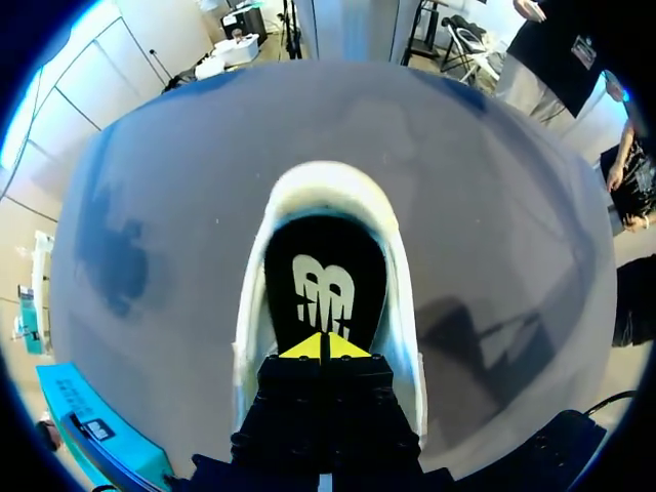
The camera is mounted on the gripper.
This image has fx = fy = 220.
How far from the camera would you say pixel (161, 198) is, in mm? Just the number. 214
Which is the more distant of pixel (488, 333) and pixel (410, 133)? pixel (410, 133)
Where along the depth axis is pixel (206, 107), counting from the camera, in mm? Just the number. 246
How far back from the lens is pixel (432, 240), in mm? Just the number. 186
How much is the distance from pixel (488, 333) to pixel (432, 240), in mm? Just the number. 116
